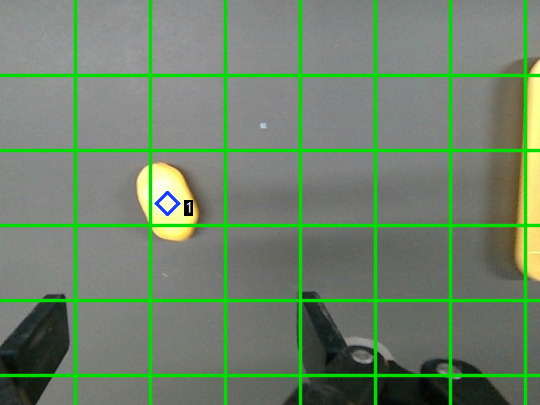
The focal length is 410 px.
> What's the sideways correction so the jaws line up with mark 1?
36 millimetres to the left.
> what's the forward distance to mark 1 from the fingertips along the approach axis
283 millimetres.
